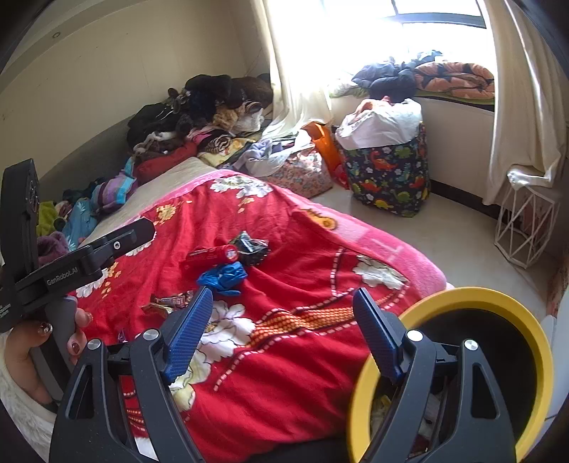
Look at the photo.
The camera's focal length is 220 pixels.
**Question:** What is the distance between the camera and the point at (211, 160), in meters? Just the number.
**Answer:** 1.542

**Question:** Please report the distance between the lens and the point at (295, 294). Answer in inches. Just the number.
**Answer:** 11.1

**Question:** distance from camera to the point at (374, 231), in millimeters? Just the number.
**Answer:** 358

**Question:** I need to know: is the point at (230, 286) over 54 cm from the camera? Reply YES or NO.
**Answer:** NO

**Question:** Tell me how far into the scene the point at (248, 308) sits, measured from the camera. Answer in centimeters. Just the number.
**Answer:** 28.2

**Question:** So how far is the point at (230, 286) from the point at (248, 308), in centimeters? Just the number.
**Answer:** 4.2

